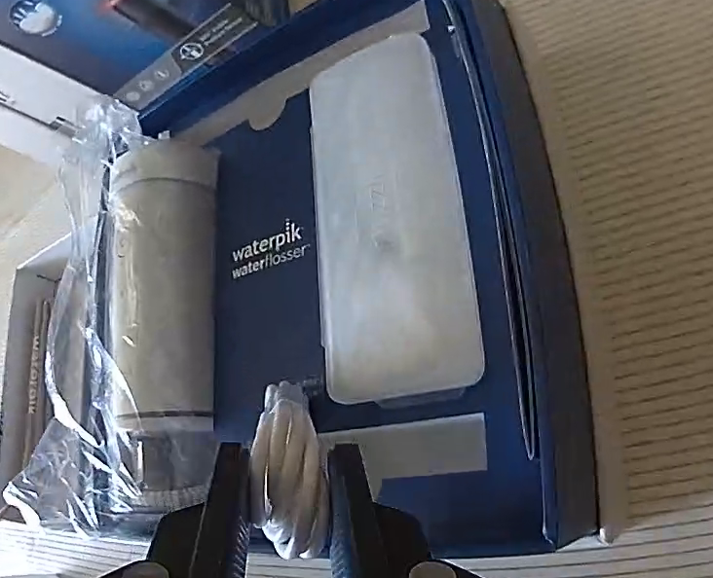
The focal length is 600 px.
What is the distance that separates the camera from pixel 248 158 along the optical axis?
23.4 cm

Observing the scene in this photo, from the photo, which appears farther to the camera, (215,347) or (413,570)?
(215,347)

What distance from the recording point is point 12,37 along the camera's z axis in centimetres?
29.5

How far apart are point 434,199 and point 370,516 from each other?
0.333ft

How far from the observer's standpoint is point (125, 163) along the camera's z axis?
0.747ft

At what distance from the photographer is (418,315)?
0.549ft

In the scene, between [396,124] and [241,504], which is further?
[396,124]

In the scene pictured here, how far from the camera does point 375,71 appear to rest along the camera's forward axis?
19.3 centimetres

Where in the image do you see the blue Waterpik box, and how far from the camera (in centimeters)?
(494, 226), 16.1 centimeters

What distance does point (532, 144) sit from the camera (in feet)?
0.59

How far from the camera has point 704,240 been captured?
0.19 meters

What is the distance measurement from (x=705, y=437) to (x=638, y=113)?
12.6cm

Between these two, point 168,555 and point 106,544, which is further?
point 106,544

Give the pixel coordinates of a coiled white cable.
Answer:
(288,481)

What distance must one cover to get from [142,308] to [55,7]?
0.20 meters

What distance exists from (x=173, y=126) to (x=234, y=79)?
0.04m

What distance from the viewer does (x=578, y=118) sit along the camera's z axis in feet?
0.76

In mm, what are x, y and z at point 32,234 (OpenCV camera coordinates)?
(-305, -55, 511)

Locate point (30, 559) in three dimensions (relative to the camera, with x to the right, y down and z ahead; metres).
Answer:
(-0.249, 0.213, 0.384)
